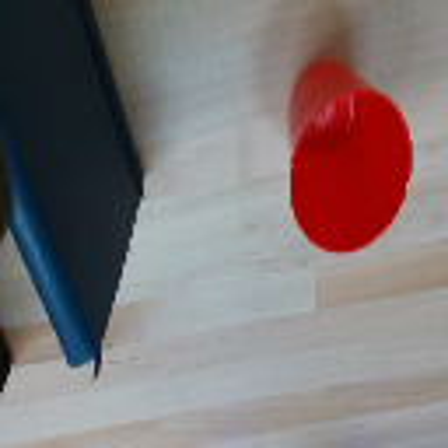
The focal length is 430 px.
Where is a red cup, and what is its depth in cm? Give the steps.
Position in the image: (351, 162)
Edges: (292, 155), (411, 155)
Apparent size = 411 − 292 = 119 px
True size ≈ 8.3 cm
Distance = focal length × true size ÷ apparent size = 430 × 8.3 ÷ 119 = 30.0 cm
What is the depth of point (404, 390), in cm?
43.2
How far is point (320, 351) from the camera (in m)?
0.409
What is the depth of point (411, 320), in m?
0.401
